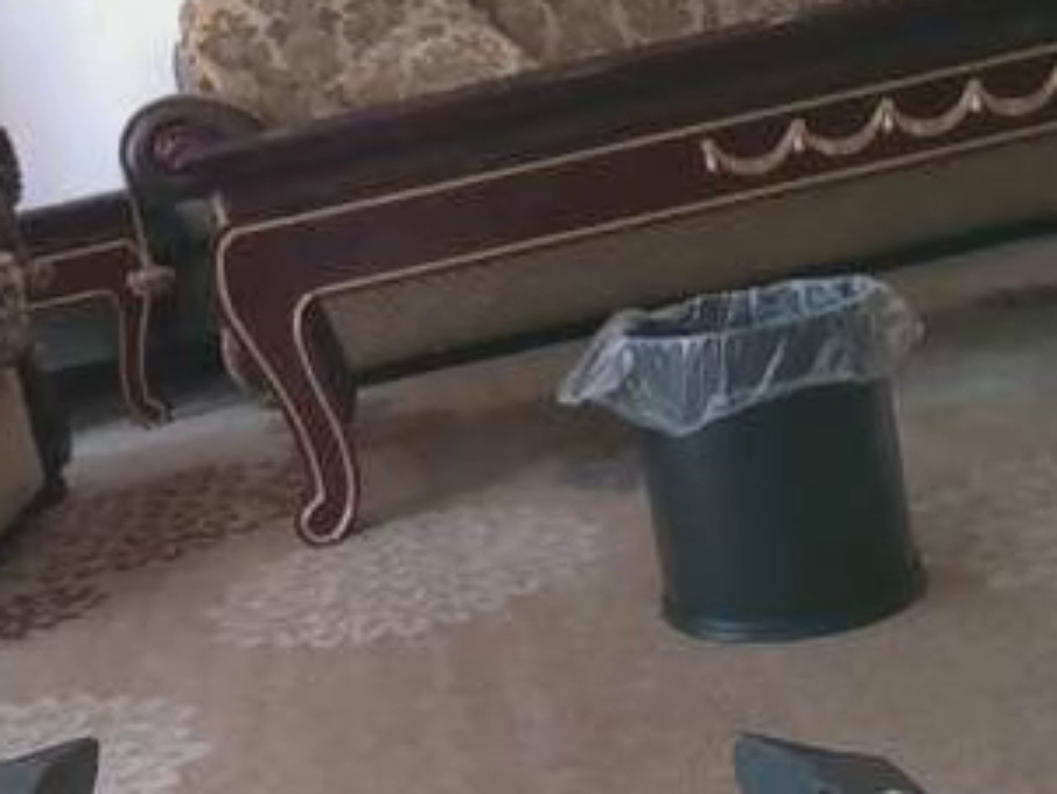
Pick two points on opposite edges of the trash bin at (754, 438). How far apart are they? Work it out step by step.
True size ≈ 31.1 cm
Edges: (730, 295), (789, 637)
Apparent size = √((789 − 730)² + (637 − 295)²) = 347 px
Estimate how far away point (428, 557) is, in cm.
159.9
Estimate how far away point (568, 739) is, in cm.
104.4
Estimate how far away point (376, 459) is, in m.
2.18
